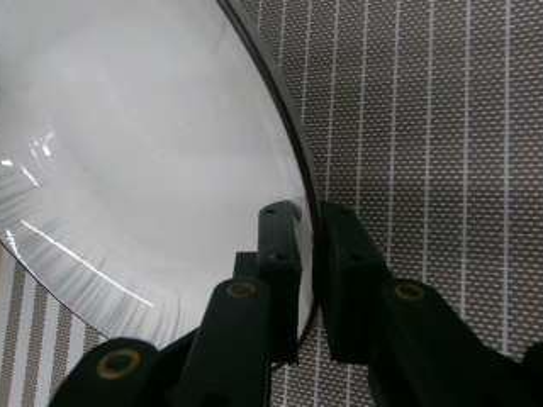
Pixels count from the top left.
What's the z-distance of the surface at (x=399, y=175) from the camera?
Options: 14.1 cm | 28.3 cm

14.1 cm

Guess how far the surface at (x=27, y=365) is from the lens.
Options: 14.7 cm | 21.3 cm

21.3 cm

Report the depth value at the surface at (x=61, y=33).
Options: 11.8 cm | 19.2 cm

11.8 cm

